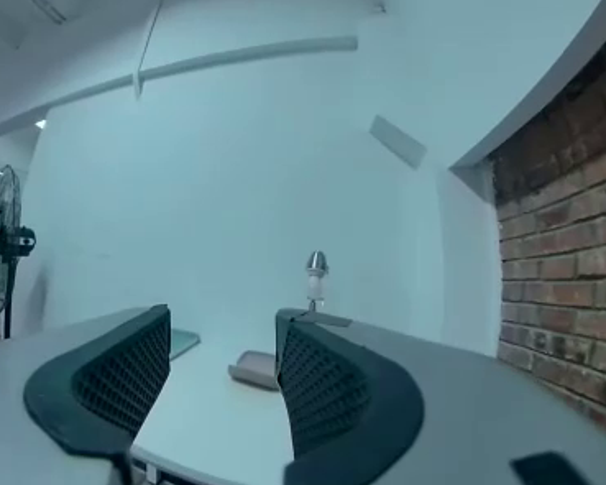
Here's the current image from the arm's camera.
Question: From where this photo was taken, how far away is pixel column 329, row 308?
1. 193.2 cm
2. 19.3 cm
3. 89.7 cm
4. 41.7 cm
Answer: 3. 89.7 cm

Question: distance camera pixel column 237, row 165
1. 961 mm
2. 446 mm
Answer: 1. 961 mm

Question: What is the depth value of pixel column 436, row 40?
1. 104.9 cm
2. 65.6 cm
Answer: 2. 65.6 cm

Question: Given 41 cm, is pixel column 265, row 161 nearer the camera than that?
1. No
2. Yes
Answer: 1. No

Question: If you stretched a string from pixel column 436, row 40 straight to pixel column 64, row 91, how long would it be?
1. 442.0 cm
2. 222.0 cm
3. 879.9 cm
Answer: 2. 222.0 cm

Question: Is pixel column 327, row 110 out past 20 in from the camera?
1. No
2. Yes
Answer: 2. Yes

